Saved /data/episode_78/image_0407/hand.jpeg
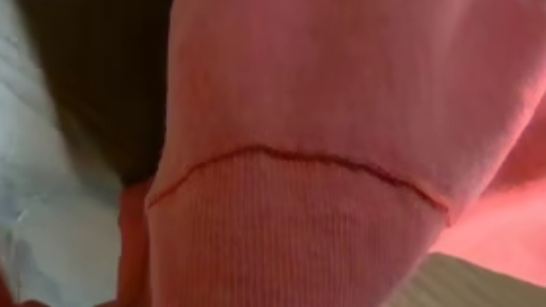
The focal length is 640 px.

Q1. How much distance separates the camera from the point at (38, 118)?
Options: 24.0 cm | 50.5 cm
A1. 24.0 cm

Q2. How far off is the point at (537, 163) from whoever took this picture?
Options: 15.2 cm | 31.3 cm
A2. 31.3 cm

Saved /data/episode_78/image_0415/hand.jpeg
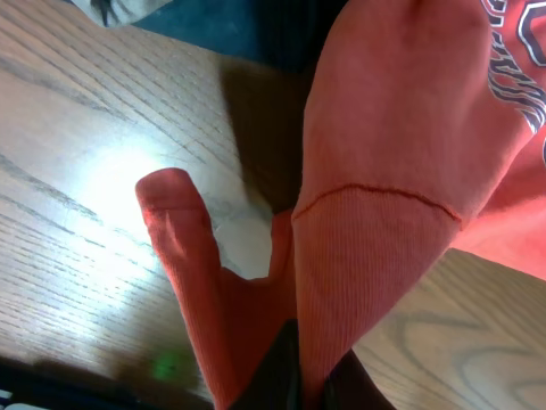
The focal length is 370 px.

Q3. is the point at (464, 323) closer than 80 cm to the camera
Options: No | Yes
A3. Yes

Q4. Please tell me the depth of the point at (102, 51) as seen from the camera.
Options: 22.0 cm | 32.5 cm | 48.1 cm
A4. 22.0 cm

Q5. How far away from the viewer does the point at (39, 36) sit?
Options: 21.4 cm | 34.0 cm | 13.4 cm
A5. 21.4 cm

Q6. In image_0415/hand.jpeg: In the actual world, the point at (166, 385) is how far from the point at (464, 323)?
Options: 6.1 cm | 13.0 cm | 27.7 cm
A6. 27.7 cm

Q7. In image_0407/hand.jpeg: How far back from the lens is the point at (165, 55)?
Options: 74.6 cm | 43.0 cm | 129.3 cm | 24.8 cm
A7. 24.8 cm

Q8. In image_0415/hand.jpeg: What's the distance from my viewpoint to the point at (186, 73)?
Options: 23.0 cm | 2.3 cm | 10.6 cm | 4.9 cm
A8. 23.0 cm

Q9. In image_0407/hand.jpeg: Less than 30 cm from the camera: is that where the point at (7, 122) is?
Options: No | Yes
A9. Yes

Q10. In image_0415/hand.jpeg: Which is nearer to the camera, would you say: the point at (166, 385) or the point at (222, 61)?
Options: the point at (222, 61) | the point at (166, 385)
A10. the point at (222, 61)

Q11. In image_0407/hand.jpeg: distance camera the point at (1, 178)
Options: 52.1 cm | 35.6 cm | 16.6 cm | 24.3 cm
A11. 24.3 cm

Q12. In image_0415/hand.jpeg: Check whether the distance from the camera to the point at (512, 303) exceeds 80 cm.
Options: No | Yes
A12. No

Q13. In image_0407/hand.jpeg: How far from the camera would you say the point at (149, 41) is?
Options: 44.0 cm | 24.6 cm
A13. 24.6 cm

